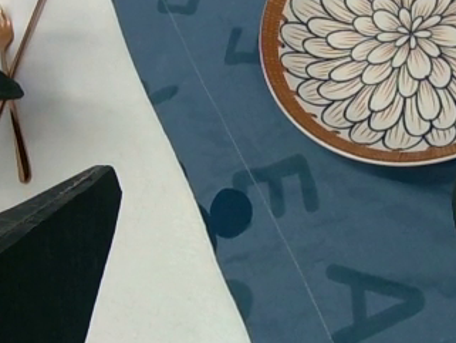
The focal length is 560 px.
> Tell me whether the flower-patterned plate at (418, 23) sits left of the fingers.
no
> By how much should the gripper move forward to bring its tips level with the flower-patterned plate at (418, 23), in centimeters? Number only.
21.7
